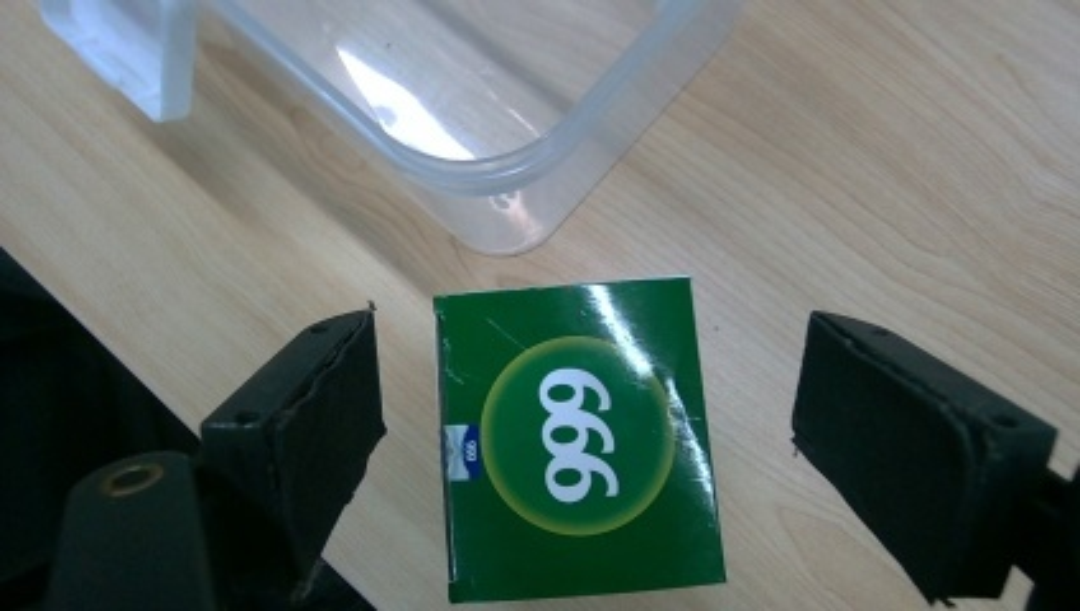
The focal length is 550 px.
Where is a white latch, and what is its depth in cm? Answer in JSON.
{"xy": [128, 36], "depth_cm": 18.6}
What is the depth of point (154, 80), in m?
0.19
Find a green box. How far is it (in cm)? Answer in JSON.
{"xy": [579, 464], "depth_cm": 14.8}
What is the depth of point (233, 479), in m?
0.07
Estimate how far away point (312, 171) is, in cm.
24.7
